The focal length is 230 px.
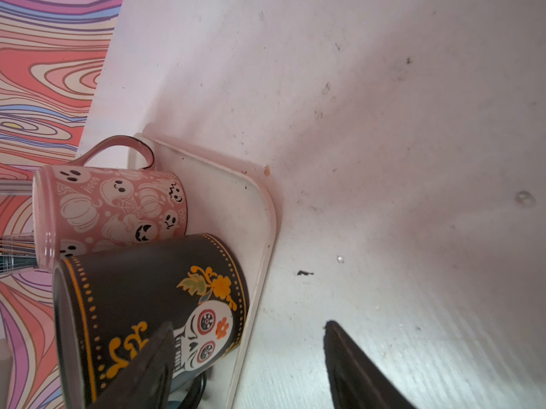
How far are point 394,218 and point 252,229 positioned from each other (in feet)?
0.32

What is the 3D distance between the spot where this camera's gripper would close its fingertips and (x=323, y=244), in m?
0.07

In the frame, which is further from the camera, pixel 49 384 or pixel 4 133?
pixel 49 384

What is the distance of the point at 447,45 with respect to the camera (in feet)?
0.36

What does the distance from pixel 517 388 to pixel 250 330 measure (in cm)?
14.2

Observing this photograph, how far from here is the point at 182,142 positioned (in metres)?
0.24

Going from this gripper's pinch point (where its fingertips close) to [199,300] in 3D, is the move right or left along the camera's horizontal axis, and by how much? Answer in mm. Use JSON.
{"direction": "left", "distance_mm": 38}

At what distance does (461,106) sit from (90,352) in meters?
0.21

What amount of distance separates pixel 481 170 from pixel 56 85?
0.69 meters

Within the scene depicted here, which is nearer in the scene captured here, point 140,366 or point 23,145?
point 140,366

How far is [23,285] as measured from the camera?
58.2cm

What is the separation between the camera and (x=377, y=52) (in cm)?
12.8

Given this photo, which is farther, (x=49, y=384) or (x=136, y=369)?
(x=49, y=384)

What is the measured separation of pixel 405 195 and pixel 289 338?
0.382 feet

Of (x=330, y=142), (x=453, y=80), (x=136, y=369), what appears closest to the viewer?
(x=136, y=369)

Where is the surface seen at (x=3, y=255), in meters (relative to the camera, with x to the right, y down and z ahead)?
(-0.569, 0.101, 0.415)

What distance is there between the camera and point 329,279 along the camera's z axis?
0.15 m

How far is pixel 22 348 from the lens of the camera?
0.54 metres

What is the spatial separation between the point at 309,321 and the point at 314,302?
13 mm

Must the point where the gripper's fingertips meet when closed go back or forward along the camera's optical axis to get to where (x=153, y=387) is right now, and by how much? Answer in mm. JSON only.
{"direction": "back", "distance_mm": 24}

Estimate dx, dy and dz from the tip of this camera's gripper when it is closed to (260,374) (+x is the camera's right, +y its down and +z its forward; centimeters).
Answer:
(0.2, 7.7, 8.9)

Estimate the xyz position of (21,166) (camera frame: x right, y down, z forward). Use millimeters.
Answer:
(-752, -108, 593)

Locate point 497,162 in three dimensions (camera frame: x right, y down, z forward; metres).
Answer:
(0.088, -0.016, 0.104)

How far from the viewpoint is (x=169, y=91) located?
0.26 m

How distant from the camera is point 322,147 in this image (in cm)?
14.7

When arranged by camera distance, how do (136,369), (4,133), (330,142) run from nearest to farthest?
(136,369) → (330,142) → (4,133)

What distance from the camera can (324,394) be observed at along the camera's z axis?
15.1cm
